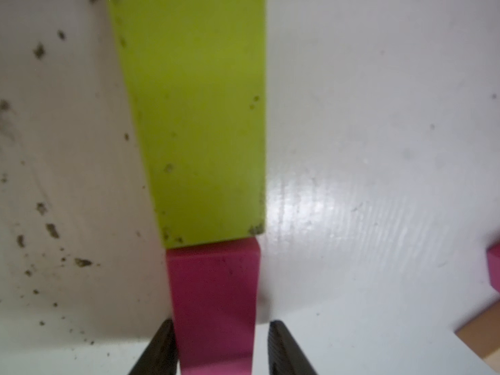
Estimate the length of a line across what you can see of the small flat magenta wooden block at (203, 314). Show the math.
Actual size ≈ 2.7 cm
Opposite edges: (172, 318), (256, 309)
Size in pixels = √((256 - 172)² + (318 - 309)²) = 84 px
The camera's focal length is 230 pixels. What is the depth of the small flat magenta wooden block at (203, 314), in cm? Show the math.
Distance from the camera = focal length · actual size / size in pixels = 230 · 2.7 / 84 = 7.4 cm
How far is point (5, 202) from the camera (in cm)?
6.5
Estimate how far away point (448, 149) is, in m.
0.075
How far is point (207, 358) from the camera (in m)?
0.083
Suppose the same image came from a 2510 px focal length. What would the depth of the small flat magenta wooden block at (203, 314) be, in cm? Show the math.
Distance from the camera = focal length · actual size / size in pixels = 2510 · 2.7 / 84 = 80.7 cm
